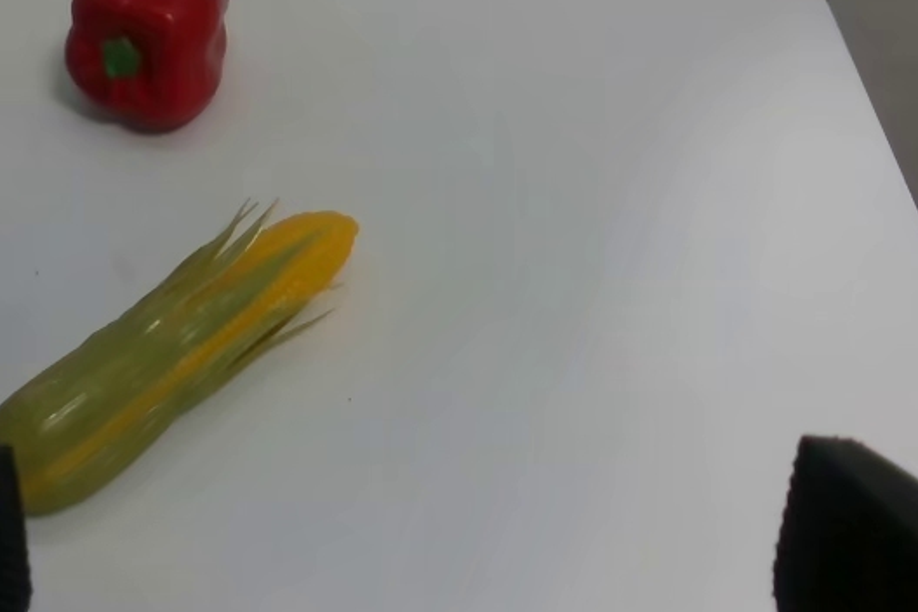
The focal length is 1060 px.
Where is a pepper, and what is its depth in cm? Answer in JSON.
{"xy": [148, 39], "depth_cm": 50.1}
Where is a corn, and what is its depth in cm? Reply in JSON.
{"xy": [98, 407], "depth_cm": 39.9}
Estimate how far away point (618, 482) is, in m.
0.423
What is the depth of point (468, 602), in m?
0.391
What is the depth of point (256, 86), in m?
0.565
